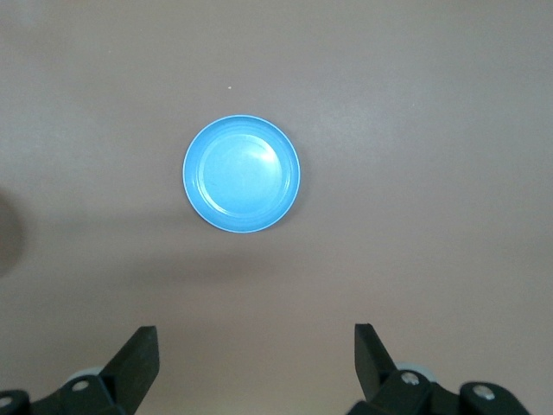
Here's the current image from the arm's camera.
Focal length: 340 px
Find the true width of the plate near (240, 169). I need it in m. About 0.198 meters.
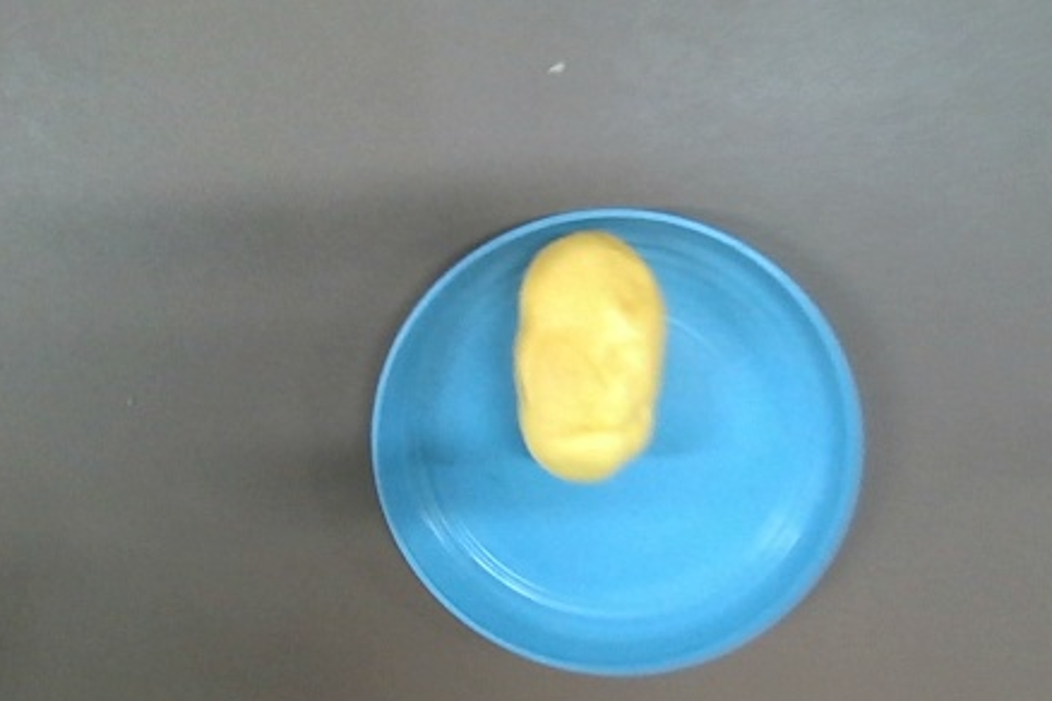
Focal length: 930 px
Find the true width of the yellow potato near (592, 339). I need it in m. About 0.054 meters.
